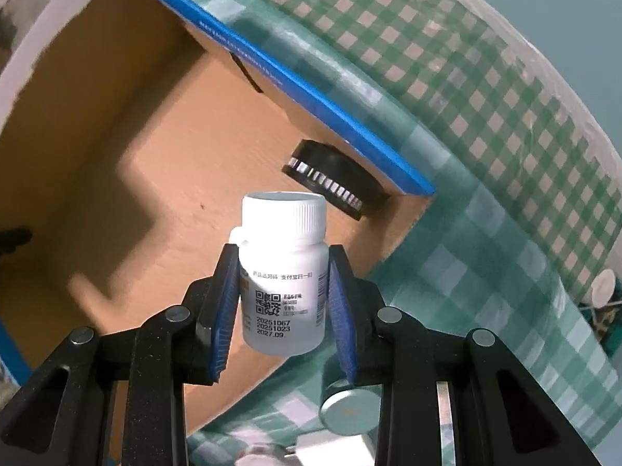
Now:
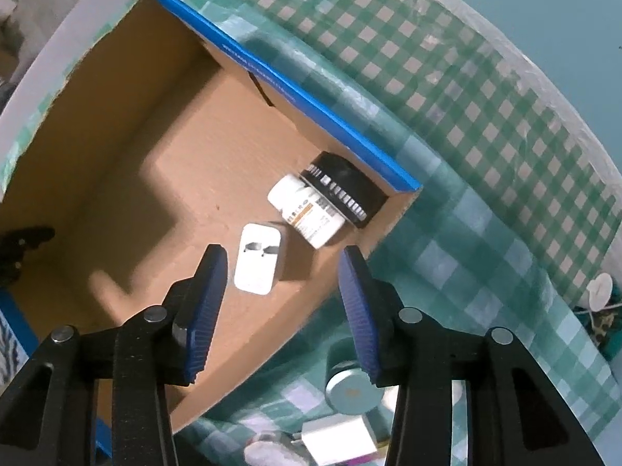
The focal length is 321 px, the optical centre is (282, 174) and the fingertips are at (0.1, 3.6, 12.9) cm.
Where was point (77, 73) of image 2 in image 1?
[44, 61]
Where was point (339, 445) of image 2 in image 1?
[335, 459]
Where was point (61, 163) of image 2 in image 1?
[36, 161]
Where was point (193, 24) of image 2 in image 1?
[171, 2]
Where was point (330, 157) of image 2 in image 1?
[316, 146]
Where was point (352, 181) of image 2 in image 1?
[340, 169]
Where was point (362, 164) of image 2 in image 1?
[360, 157]
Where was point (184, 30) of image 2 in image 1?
[162, 10]
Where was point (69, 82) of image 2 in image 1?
[35, 71]
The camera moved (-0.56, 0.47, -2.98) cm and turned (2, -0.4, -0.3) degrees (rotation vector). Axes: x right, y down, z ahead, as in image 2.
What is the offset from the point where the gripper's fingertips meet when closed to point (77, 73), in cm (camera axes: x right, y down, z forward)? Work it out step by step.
Same point in image 1: (44, 61)
Lens distortion: too large to triangulate
Estimated depth: about 19.6 cm
Right of the camera: about -15.4 cm
Down from the camera: about -7.5 cm
Offset = (right, down, depth) - fingertips = (-15.4, -7.5, 19.6) - (0.1, 3.6, 12.9) = (-15.5, -11.1, 6.7) cm
Would the fingertips close on that exact spot? no
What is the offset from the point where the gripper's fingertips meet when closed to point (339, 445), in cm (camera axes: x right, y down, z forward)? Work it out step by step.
Same point in image 1: (335, 459)
Lens distortion: too large to triangulate
Estimated depth: about 20.8 cm
Right of the camera: about 5.1 cm
Down from the camera: about 24.4 cm
Offset = (right, down, depth) - fingertips = (5.1, 24.4, 20.8) - (0.1, 3.6, 12.9) = (5.0, 20.8, 7.9) cm
Would the fingertips close on that exact spot? no
